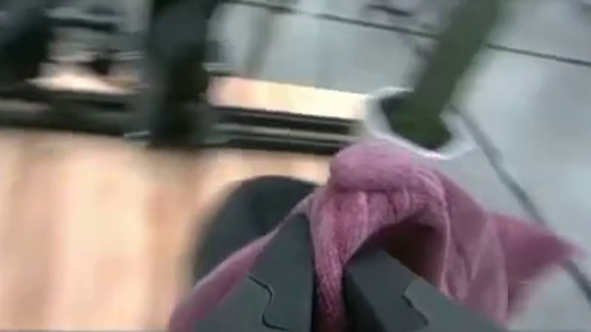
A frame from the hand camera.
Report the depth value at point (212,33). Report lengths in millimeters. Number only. 600
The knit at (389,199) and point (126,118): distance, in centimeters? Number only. 61.3
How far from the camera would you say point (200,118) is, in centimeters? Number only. 69.0
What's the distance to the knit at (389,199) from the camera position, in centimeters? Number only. 9.7
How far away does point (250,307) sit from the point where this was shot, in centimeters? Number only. 6.5
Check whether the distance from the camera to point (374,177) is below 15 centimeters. yes
